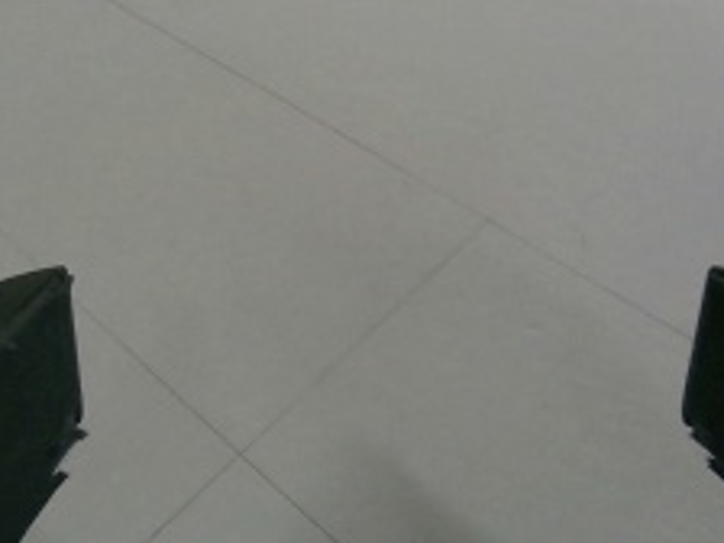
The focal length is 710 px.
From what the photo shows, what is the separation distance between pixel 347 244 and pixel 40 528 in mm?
101

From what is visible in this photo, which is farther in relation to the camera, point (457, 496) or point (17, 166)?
point (17, 166)

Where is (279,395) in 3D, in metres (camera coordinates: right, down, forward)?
(-0.019, 0.029, 0.161)

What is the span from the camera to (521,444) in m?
0.159

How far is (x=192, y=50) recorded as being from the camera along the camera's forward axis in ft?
0.799

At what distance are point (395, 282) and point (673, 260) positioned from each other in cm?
7.8

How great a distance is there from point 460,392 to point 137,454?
0.074m

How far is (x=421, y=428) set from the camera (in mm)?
159

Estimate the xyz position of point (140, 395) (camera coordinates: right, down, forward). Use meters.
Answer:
(-0.051, 0.028, 0.158)

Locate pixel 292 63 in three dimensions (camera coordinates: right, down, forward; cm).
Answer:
(-2.5, -7.3, 24.3)

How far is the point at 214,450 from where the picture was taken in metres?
0.152

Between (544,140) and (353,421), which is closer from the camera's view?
(353,421)

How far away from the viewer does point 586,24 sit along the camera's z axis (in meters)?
0.270

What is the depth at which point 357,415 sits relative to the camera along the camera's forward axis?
160mm

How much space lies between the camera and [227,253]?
0.613ft

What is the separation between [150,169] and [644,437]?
0.489 ft

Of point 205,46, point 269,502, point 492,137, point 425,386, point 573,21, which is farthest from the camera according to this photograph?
point 573,21

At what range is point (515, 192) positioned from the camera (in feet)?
0.689

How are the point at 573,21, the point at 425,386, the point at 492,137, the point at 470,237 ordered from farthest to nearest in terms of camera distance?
the point at 573,21, the point at 492,137, the point at 470,237, the point at 425,386

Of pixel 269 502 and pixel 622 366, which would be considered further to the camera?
pixel 622 366

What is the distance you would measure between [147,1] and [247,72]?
0.196ft

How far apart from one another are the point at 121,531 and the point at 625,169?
17.3 cm

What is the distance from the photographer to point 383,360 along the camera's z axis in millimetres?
170
